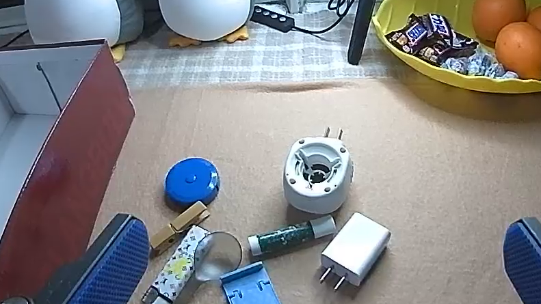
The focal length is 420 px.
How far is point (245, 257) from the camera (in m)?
0.321
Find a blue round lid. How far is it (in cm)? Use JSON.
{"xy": [191, 182], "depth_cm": 35.9}
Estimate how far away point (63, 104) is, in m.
0.424
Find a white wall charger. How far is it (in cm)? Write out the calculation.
Position in the image: (358, 244)
Endpoints: (331, 240), (372, 267)
Span in pixels = √((372 - 331)² + (267 - 240)²) = 49 px
Physical span ≈ 3.7 cm
Depth = focal length × physical span / span in pixels = 420 × 3.7 / 49 = 31.7 cm
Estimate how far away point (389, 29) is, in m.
0.509
